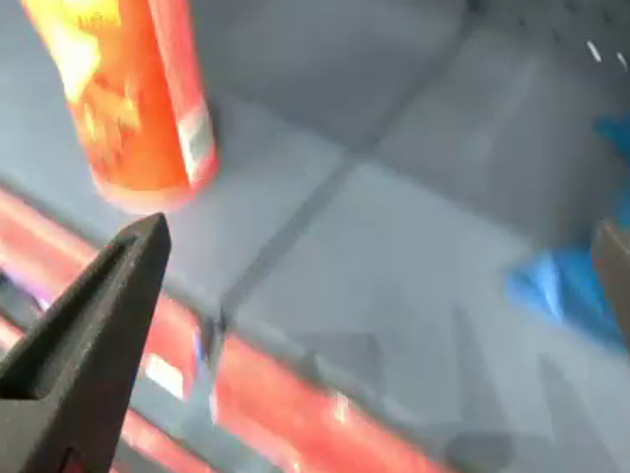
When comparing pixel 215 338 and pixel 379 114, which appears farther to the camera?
pixel 379 114

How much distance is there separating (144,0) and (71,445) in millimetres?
182

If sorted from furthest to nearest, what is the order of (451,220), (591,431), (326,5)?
1. (326,5)
2. (451,220)
3. (591,431)

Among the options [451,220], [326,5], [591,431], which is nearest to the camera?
[591,431]

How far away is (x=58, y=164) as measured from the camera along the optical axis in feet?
0.98

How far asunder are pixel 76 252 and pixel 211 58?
0.520 ft

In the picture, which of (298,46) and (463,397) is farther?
(298,46)

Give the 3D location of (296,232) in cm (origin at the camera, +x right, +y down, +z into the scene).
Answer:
(-0.9, -0.2, 27.6)

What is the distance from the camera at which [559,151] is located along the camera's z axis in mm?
316

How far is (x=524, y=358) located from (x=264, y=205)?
145 mm

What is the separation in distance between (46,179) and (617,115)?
0.32 metres

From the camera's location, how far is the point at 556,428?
216mm

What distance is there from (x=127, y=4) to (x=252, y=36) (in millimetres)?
173

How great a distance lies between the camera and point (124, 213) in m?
0.28

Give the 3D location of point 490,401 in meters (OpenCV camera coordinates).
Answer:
(0.072, 0.068, 0.222)

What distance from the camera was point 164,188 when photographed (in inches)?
11.11

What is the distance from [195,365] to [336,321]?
0.222 feet

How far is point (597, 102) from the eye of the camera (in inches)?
13.04

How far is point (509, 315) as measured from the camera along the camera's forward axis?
0.25 m

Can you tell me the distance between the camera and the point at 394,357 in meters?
0.23

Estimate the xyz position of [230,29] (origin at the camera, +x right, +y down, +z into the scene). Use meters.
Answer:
(-0.055, -0.138, 0.377)

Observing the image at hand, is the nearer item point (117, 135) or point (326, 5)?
point (117, 135)

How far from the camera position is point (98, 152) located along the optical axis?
0.27m
